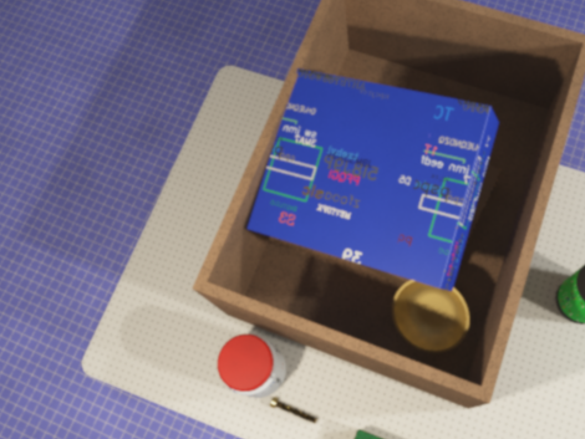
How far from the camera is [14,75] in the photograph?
3.276ft

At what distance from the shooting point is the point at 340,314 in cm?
84.5

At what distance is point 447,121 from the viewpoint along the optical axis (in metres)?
0.680

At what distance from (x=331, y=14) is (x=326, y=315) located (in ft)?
1.165

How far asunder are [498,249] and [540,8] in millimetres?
352

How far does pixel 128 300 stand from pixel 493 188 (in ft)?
1.531

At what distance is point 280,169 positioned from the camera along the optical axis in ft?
2.449

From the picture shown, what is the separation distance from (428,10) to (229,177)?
0.328 metres

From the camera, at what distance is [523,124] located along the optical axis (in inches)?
34.77

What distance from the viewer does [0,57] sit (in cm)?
101.0

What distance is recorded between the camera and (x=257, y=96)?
3.094ft

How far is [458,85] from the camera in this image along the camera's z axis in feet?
2.984

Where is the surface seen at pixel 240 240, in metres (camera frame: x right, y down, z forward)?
(-0.055, 0.022, 0.766)

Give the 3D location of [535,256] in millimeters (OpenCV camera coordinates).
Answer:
(294, 45, 838)
